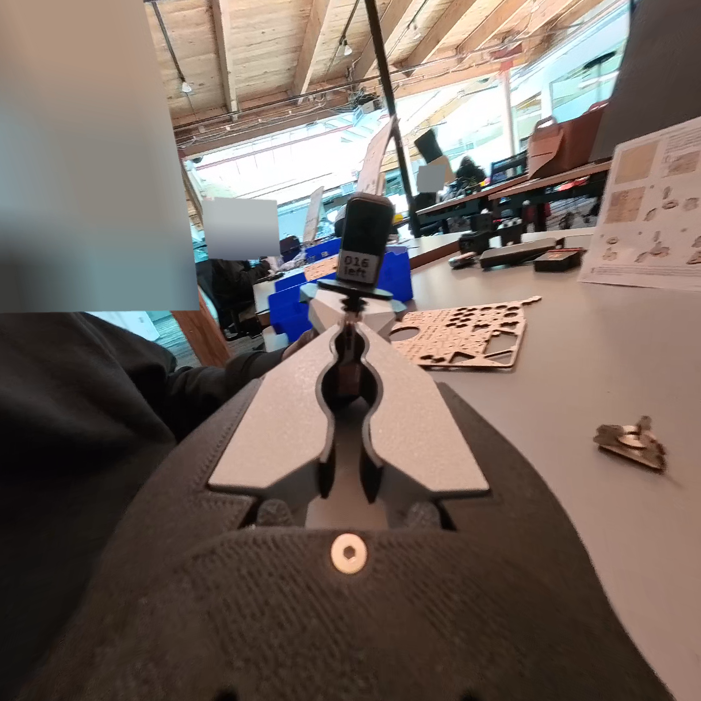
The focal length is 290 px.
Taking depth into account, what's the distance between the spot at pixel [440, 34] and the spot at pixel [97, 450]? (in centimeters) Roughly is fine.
Approx. 736cm

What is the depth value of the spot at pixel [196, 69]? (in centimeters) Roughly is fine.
Approx. 407cm

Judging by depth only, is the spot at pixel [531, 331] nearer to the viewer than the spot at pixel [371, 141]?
Yep

